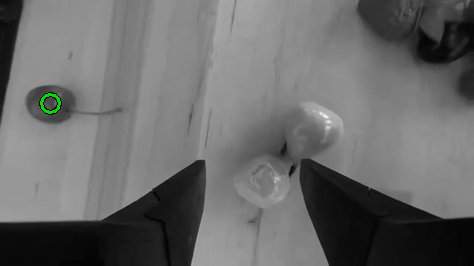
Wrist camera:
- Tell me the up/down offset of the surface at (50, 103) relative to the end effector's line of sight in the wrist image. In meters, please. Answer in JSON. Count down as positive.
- {"down_m": -0.021}
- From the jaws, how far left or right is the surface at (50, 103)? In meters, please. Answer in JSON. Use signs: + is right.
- {"right_m": -0.123}
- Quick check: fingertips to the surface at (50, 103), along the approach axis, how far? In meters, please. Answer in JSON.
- {"estimate_m": 0.047}
